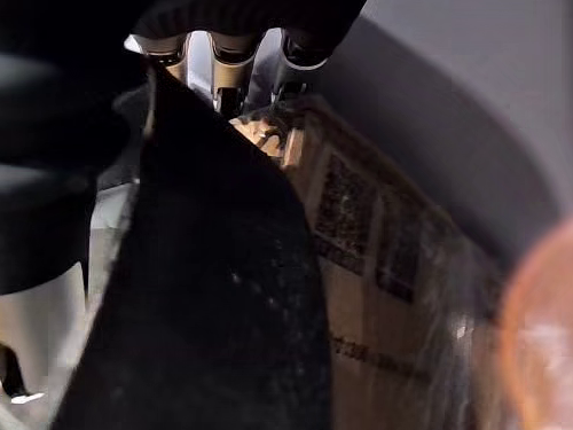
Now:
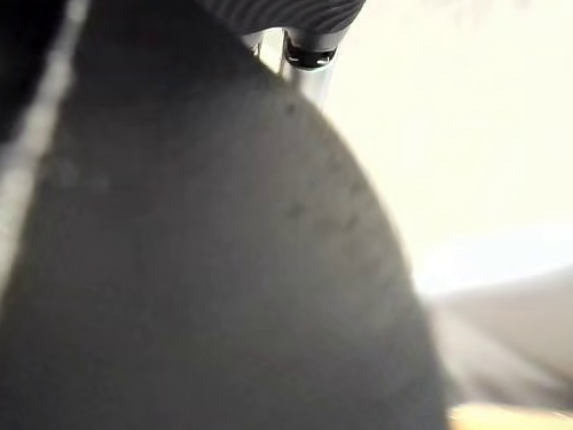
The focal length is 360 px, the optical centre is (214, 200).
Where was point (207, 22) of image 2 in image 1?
moved
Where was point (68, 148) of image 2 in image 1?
moved
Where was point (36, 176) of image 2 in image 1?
moved
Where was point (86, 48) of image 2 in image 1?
moved
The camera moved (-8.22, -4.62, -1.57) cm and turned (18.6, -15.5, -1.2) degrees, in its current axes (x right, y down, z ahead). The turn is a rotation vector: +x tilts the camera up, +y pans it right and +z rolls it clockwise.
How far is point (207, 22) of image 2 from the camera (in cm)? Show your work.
Same point in image 1: it moved, so can't triangulate
Depth by eye ~ 6.1 cm
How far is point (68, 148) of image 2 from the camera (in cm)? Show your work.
Same point in image 1: it moved, so can't triangulate
Depth by eye ~ 4.5 cm
